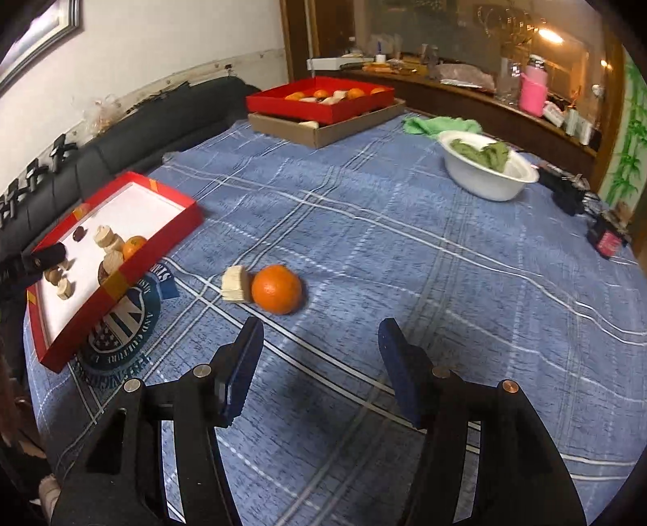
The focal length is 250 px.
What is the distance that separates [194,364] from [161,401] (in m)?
0.102

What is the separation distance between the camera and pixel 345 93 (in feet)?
1.372

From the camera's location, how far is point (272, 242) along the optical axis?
0.232m

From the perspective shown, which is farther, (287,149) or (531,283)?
(287,149)

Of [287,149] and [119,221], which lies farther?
[287,149]

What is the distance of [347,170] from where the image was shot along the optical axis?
311 millimetres

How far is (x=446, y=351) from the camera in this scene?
0.488ft

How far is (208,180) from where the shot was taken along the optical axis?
0.332 metres

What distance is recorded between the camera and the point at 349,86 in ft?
1.612

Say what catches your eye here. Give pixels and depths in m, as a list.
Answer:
- brown cardboard box (323,131): 0.360 m
- round printed emblem (124,320): 0.173 m
- green cloth (437,125): 0.400 m
- orange (276,289): 0.161 m
- white bowl (485,182): 0.241 m

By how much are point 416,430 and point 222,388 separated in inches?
4.57

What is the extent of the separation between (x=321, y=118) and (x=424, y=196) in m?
0.228

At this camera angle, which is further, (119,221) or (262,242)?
(119,221)

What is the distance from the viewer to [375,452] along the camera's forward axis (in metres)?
0.110

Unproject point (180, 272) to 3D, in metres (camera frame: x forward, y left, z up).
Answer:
(0.211, 0.137, -0.009)

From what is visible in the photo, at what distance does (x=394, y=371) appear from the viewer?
0.285 feet

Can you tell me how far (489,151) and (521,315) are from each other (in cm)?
22.6

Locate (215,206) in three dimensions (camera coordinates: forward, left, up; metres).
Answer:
(0.280, 0.133, 0.069)
